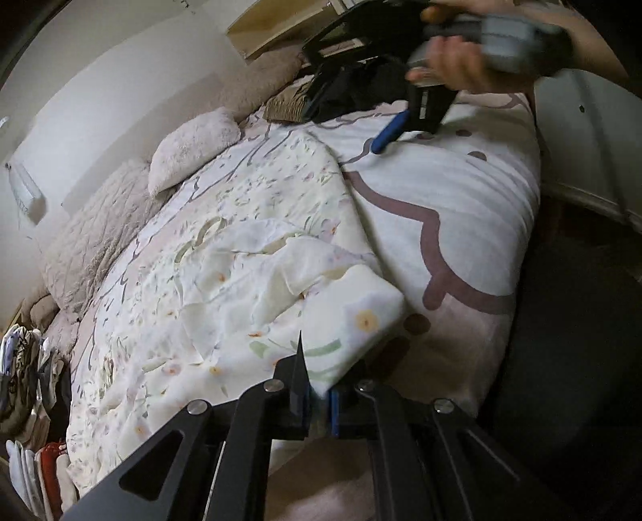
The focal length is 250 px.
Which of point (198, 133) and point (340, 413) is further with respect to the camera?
point (198, 133)

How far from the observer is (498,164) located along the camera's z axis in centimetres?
13.7

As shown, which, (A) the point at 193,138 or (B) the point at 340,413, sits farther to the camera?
(A) the point at 193,138

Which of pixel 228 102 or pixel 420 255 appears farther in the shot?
pixel 228 102

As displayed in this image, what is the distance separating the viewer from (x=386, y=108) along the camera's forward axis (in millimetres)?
315

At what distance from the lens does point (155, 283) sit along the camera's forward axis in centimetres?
32.7

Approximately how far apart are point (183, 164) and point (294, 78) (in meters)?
0.843

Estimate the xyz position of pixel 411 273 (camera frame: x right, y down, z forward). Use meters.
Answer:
(0.050, 0.000, 0.125)

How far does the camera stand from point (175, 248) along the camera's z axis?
368 mm

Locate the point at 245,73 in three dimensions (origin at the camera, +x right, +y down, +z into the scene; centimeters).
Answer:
(-39.3, -108.6, 96.6)

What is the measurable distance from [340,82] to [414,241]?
1.334 feet

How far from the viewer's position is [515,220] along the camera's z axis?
117 mm

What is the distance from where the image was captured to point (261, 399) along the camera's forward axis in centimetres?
7.0

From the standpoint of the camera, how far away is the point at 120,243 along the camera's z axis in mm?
663

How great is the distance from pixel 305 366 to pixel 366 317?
3.1 cm

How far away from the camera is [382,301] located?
0.273 feet

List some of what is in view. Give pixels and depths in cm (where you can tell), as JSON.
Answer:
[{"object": "bed cover", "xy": [461, 192], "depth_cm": 13.7}, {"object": "garment", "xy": [257, 256]}, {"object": "fluffy pink cushion", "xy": [192, 148], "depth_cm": 65.5}, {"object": "quilted beige blanket", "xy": [92, 244]}]

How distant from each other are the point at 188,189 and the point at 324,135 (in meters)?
0.464
